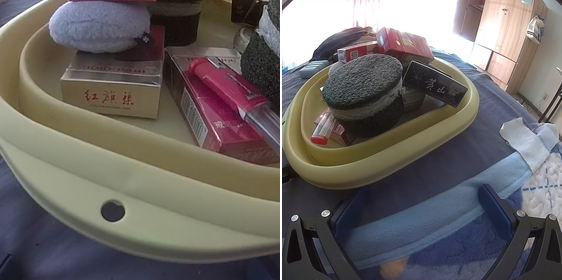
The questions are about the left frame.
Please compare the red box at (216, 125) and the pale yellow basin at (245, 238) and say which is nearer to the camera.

pale yellow basin

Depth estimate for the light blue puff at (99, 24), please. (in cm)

11.3

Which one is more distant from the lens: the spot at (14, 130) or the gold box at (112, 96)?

gold box at (112, 96)

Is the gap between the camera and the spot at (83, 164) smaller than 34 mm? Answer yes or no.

no

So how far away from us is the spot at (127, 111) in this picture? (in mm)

124

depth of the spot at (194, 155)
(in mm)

81

